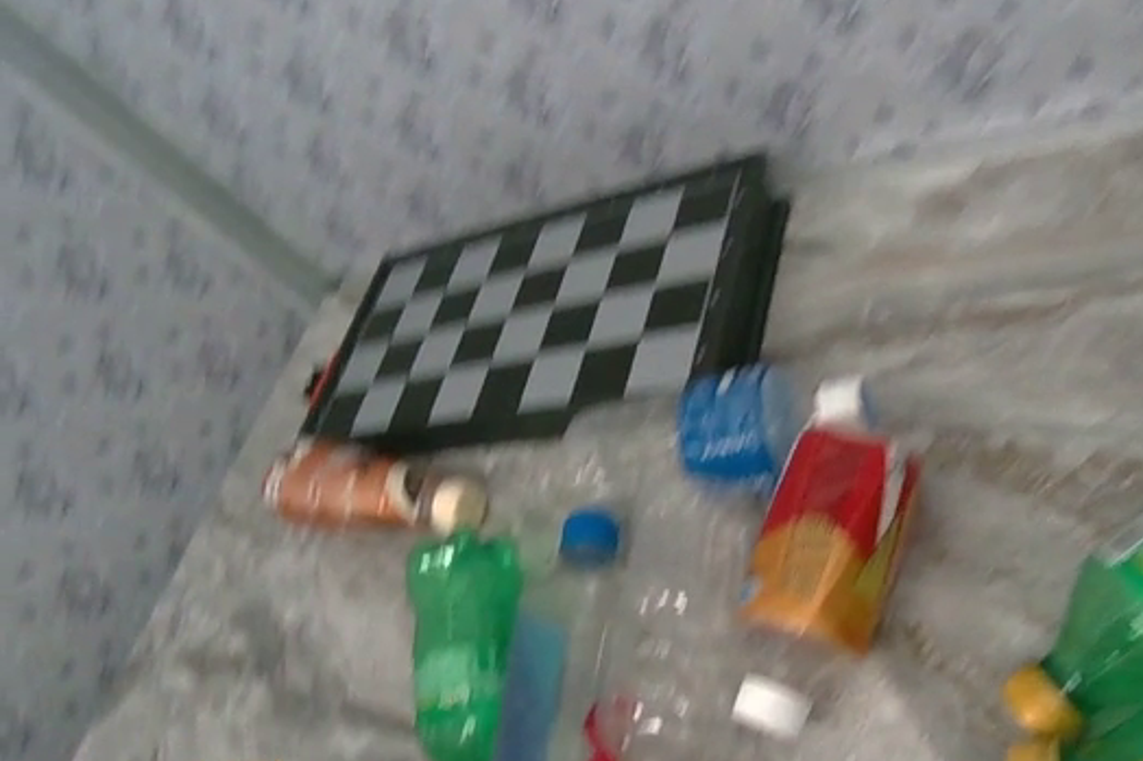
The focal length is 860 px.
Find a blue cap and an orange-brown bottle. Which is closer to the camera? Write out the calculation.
Blue cap: at (590, 539), depth ~ 44.2 cm
Orange-brown bottle: at (328, 485), depth ~ 55.4 cm
Depths: 44.2 < 55.4
Closer to the camera: blue cap
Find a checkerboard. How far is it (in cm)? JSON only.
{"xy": [491, 332], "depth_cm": 57.9}
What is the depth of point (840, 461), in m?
0.36
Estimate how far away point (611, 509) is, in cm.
44.9
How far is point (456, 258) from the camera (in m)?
0.65
